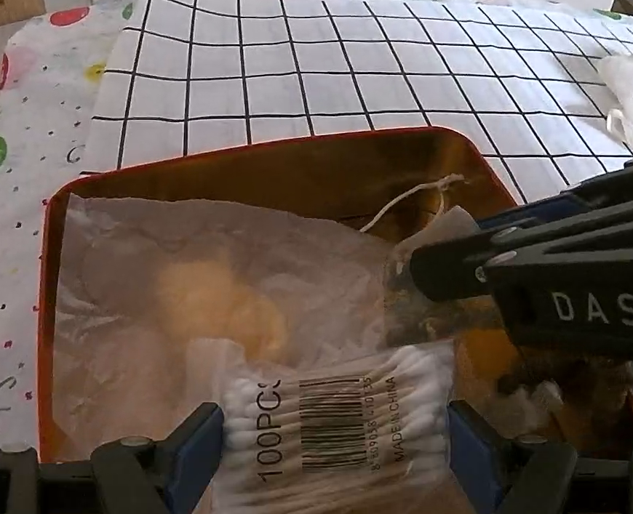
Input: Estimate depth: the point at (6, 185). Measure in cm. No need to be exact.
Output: Maybe 29 cm.
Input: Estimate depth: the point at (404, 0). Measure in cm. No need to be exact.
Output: Maybe 47 cm.
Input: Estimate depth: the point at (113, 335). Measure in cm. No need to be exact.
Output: Maybe 18 cm.
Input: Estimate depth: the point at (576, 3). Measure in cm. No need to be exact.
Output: Maybe 125 cm.
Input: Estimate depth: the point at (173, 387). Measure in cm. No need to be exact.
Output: Maybe 17 cm.
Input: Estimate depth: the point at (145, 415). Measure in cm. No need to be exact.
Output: Maybe 16 cm.
